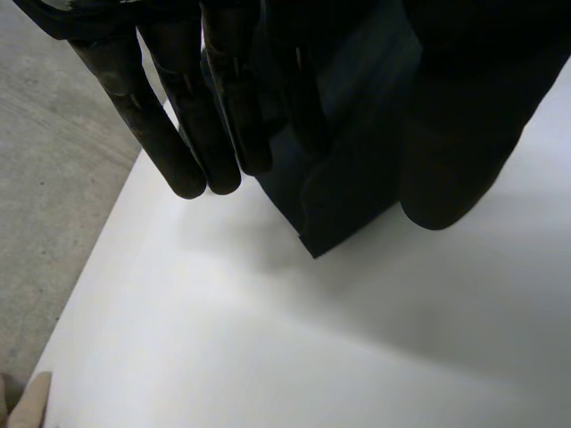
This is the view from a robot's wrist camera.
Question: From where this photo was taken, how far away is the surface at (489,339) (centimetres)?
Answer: About 11.3 centimeters

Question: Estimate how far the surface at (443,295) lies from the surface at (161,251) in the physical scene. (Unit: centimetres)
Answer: About 25.0 centimeters

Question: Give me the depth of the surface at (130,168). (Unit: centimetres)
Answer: About 50.6 centimeters

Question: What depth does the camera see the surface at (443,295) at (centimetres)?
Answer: About 12.8 centimeters

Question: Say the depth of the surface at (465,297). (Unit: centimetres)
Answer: About 12.3 centimeters

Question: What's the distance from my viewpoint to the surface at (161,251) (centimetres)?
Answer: About 31.3 centimeters

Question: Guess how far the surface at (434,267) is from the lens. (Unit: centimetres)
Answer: About 13.5 centimeters

